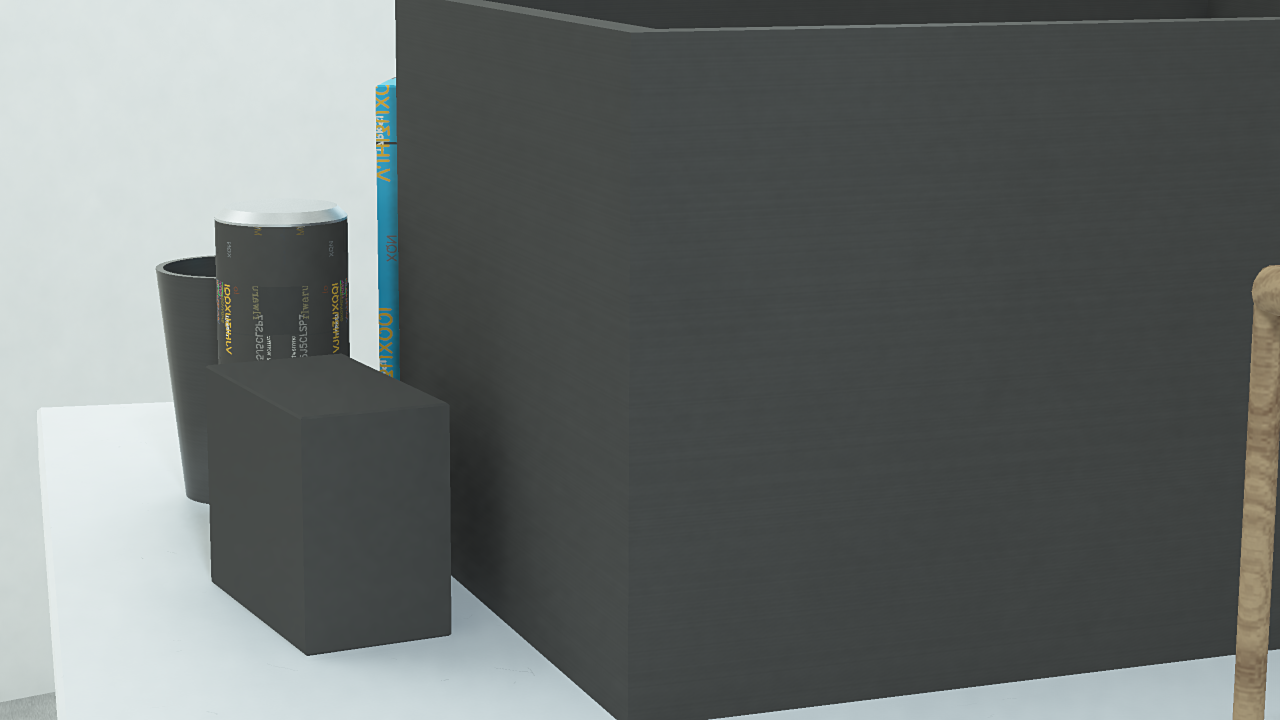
distance camera to the box at <330, 501> (inches) ... 34.6
viewer distance to the spot at pixel <161, 349> (inches) ... 135.9
the box at <330, 501> → the spot at pixel <161, 349> length (inches) ... 103.5
the spot at pixel <339, 627> depth (inches) ... 35.0
the spot at pixel <1217, 96> or the spot at pixel <354, 147> in front ... spot at pixel <1217, 96>
front-most of the spot at pixel <137, 35>, the spot at pixel <1257, 596> ... spot at pixel <1257, 596>
measured distance the spot at pixel <137, 35> to the spot at pixel <197, 453> (inches) ... 93.1
